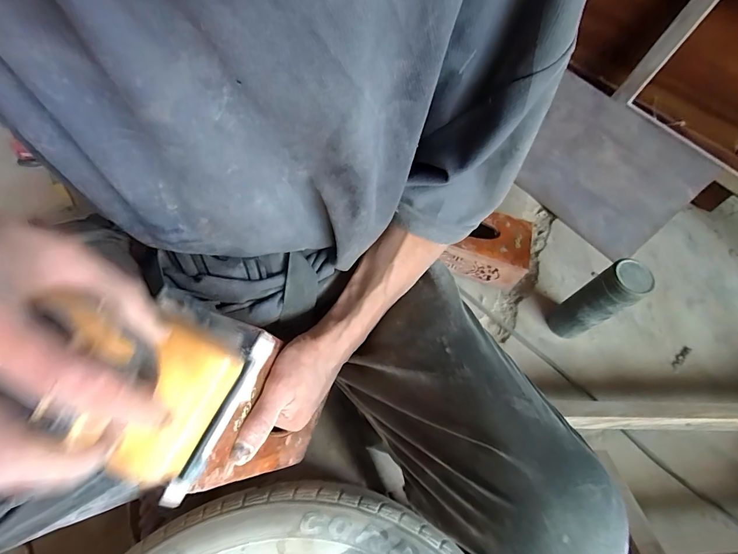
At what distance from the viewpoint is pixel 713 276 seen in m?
0.894

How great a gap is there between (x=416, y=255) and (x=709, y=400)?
2.374ft

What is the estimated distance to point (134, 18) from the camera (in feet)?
0.581

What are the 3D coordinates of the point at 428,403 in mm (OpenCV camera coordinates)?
(46, 98, 291)

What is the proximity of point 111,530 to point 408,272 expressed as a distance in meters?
0.613

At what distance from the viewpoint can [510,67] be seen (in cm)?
23.7

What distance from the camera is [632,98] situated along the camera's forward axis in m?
0.885

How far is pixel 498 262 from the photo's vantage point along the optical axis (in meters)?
0.731

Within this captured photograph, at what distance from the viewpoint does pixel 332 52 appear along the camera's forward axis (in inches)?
7.45

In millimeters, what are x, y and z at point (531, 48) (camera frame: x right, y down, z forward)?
(95, -134, 222)

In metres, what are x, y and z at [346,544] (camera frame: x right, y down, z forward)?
(-0.025, 0.293, 0.414)

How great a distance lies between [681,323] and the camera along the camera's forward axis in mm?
801

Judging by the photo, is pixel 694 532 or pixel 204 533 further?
pixel 694 532

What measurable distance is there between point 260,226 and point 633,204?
0.904 metres

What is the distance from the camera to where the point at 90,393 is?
147 mm

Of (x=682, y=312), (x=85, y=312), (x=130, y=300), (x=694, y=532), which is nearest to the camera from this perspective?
(x=85, y=312)

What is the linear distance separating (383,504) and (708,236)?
103.8 centimetres

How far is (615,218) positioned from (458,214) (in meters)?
0.733

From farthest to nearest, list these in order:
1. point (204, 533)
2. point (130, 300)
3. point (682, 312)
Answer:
point (682, 312) > point (204, 533) > point (130, 300)

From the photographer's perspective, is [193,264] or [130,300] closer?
[130,300]

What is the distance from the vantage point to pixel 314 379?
32.8 cm

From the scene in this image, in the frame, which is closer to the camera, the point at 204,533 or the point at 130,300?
the point at 130,300

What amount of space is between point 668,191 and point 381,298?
0.826 m
